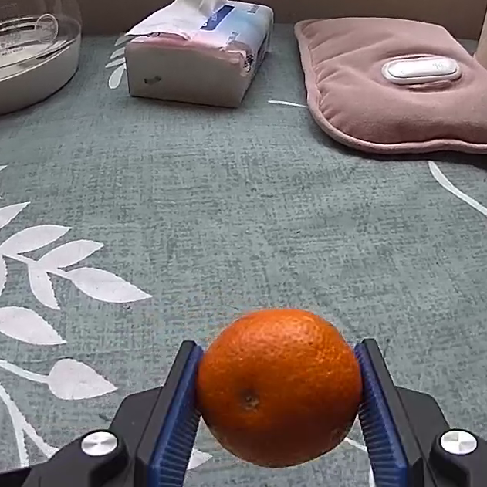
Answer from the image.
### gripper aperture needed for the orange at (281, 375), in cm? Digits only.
3.7

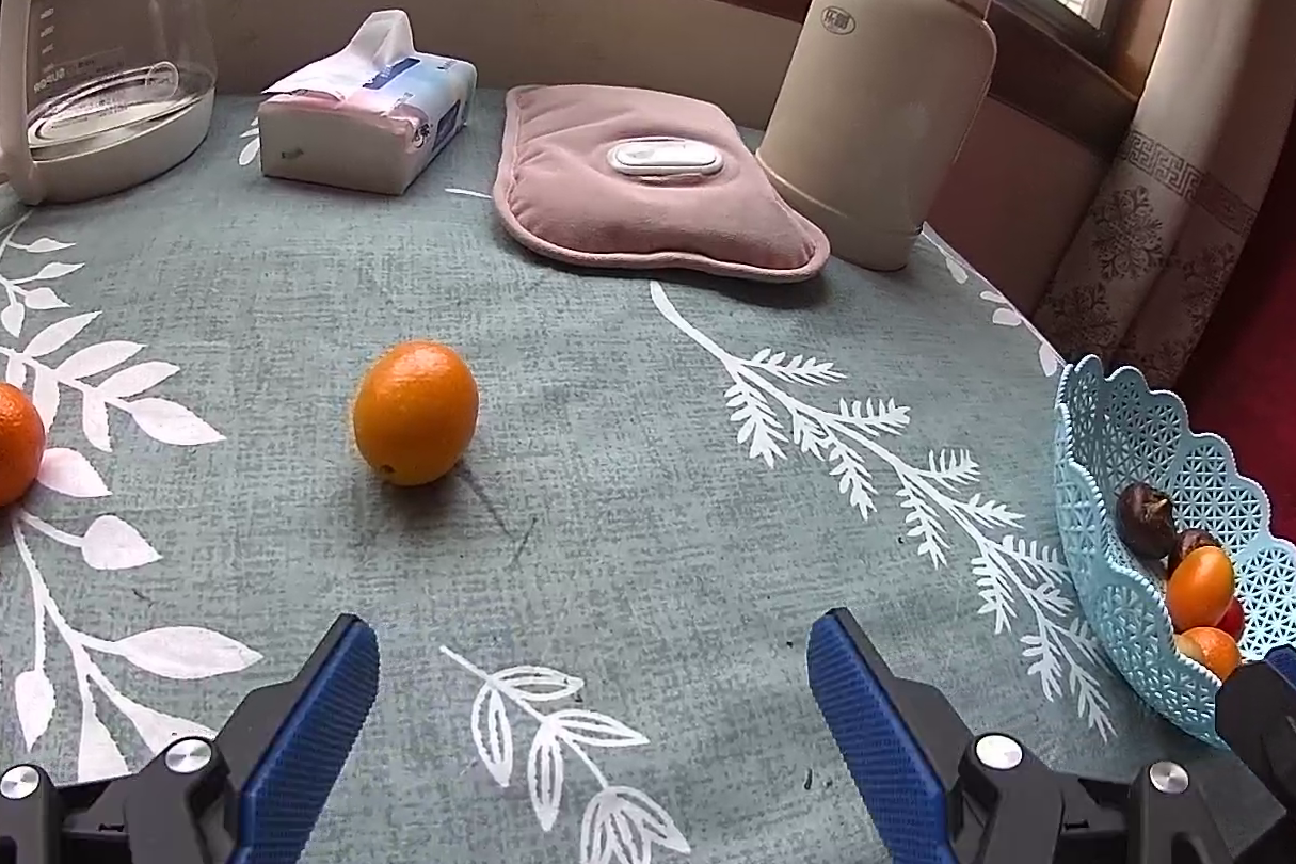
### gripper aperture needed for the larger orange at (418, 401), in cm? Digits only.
3.6

